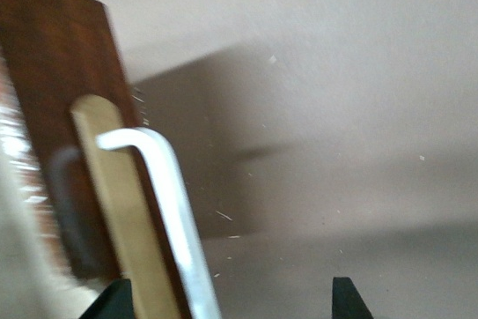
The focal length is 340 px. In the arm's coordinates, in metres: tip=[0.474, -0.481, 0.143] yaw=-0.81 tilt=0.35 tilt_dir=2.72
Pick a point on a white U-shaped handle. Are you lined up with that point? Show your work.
White U-shaped handle: pixel (157, 152)
Where the gripper would land: (293, 197)
Offset right in the picture ≈ -0.032 m
Offset up in the picture ≈ 0.068 m
Picture right, in the arm's axes = (cos(yaw), sin(yaw)) = (cos(-0.81), sin(-0.81)) = (0.689, -0.724)
Picture up, in the arm's axes = (-sin(yaw), cos(yaw)) = (0.724, 0.689)
Move = offset right × picture right + offset up × picture up = -0.032 × (0.689, -0.724) + 0.068 × (0.724, 0.689) = (0.027, 0.070) m
Target = tip + move = (0.474, -0.481) + (0.027, 0.070) = (0.501, -0.411) m
Length of the move = √(0.027² + 0.070²) = 0.075 m
Lined up (within 0.02 m)? 0.075 ≥ 0.02, so no
